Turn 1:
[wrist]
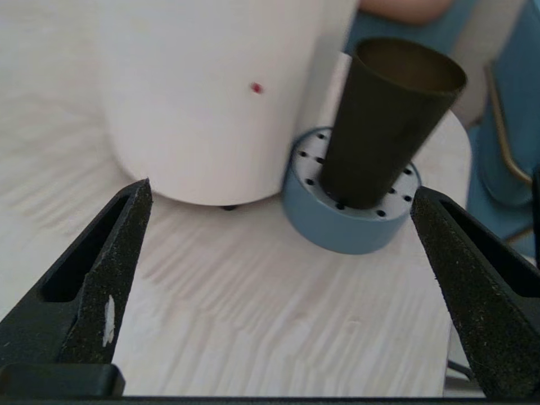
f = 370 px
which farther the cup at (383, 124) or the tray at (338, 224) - The tray
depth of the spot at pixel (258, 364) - 10.3 inches
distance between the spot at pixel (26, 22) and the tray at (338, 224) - 21.7 inches
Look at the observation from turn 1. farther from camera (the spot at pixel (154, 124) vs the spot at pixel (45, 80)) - The spot at pixel (45, 80)
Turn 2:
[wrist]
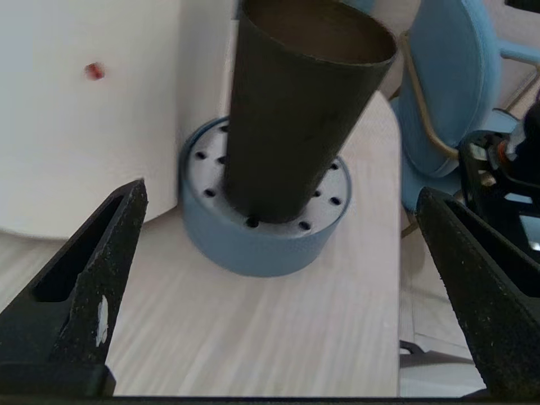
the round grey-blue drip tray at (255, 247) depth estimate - 9.2 inches
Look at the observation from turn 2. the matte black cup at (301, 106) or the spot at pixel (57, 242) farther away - The spot at pixel (57, 242)
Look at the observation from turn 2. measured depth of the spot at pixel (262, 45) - 5.9 inches
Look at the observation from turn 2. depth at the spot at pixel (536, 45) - 52.6 inches
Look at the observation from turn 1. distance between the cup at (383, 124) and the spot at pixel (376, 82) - 1.1 inches
